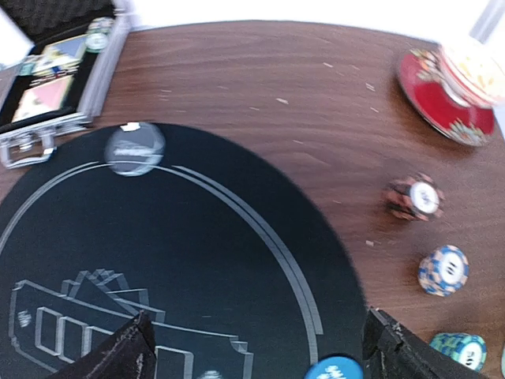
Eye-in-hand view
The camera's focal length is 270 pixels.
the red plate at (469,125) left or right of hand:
Right.
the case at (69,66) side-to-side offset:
27.7 cm to the left.
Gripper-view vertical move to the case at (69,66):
Up.
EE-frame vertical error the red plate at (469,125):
5.5 cm up.
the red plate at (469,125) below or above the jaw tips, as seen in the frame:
Above.
